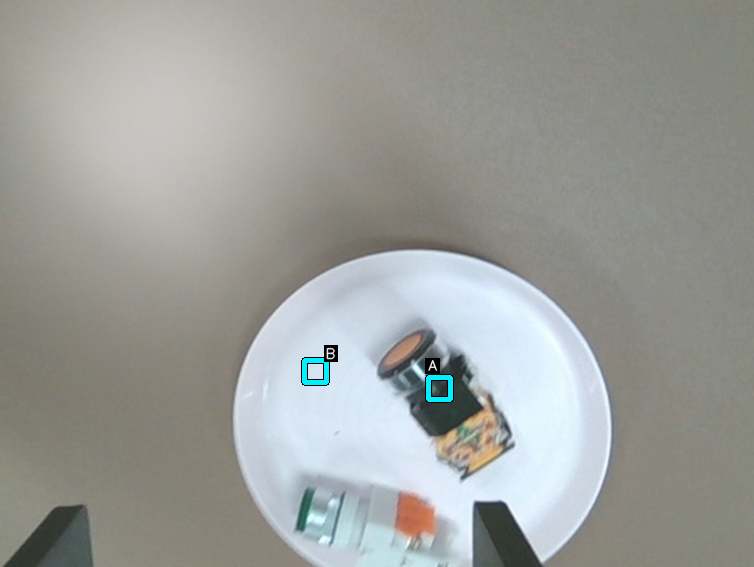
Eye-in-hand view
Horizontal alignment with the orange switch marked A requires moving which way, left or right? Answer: For the orange switch marked A, it's right.
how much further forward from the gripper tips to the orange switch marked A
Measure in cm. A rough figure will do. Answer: Approximately 14cm.
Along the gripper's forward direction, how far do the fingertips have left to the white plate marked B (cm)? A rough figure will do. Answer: Something like 17cm.
